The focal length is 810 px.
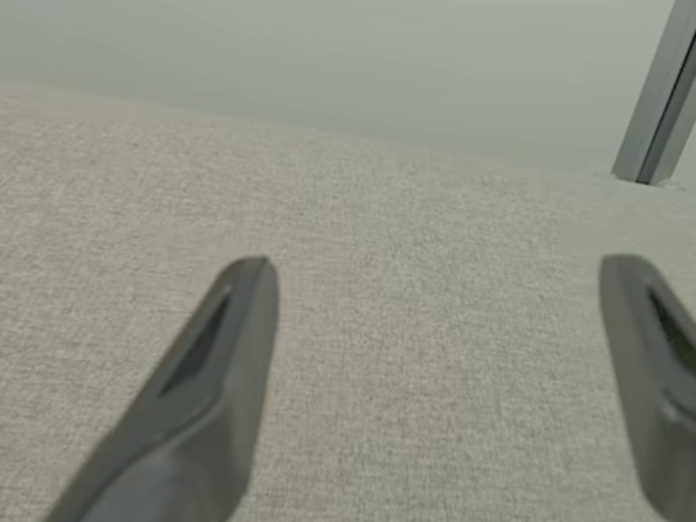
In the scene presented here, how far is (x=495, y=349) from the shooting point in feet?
0.94

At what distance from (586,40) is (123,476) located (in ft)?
2.24

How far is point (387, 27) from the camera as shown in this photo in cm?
68.4

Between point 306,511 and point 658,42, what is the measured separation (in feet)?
1.97

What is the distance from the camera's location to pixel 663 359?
8.3 centimetres

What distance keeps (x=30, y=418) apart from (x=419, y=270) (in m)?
0.15

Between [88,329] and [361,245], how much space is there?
112 mm

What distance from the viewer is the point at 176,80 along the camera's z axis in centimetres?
71.7

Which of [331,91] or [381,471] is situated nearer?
[381,471]

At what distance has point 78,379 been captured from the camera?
0.827 ft

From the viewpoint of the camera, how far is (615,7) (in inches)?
26.23

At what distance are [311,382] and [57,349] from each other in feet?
0.26

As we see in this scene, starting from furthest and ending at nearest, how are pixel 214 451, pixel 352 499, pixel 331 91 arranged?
pixel 331 91 → pixel 352 499 → pixel 214 451

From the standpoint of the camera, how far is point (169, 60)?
0.71 meters

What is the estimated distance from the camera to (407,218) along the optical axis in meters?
0.36

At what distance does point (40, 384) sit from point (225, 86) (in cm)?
50.7

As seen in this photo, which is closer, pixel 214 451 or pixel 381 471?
pixel 214 451

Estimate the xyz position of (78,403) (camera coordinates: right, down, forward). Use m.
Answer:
(-0.076, 0.041, 0.244)

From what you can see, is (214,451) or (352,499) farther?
(352,499)

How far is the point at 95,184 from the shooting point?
13.77 inches

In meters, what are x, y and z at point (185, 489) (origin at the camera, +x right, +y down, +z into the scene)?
(-0.015, 0.021, 0.078)

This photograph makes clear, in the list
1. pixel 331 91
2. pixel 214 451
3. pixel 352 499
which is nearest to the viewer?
pixel 214 451

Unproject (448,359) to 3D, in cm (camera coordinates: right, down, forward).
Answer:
(3.5, 3.4, 27.9)
